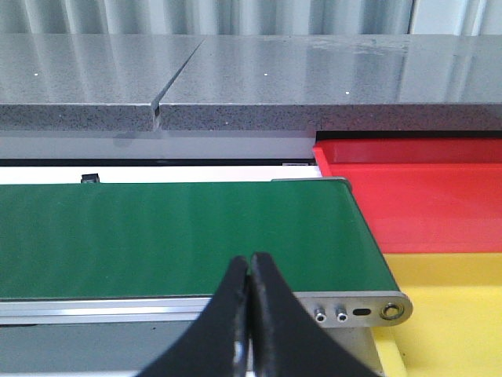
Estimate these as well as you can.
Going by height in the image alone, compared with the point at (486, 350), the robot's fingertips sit higher.
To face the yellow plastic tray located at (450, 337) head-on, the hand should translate 152 mm right and 149 mm down.
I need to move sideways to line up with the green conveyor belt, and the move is 126 mm left.
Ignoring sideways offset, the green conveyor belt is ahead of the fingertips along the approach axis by 166 mm.
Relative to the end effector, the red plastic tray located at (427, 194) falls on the right.
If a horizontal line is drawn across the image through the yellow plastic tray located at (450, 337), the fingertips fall above it.
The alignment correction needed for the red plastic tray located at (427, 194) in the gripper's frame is 219 mm right and 118 mm down.
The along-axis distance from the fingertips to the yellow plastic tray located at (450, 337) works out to 143 mm.
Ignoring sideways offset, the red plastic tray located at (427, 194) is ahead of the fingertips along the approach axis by 354 mm.
